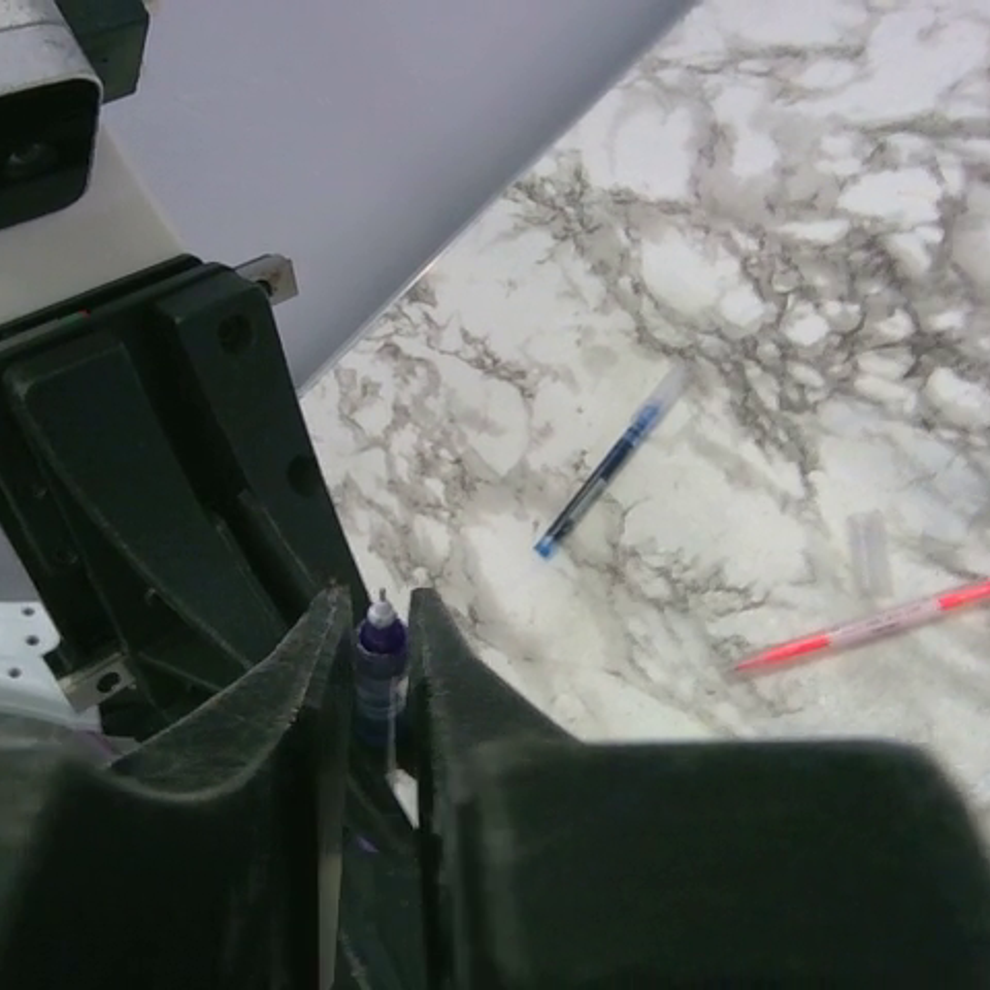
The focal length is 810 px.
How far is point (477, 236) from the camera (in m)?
0.66
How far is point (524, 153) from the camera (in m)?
0.71
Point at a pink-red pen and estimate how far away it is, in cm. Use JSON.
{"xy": [906, 617], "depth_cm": 36.6}
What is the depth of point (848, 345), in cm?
44.5
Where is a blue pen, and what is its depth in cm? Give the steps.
Location: (652, 411)
Opposite edges: (538, 554), (684, 372)
Apparent size = sqrt((684 - 538)^2 + (554 - 372)^2) = 233 px
Physical size ≈ 14.2 cm
Depth = focal length * physical size / apparent size = 810 * 14.2 / 233 = 49.4 cm
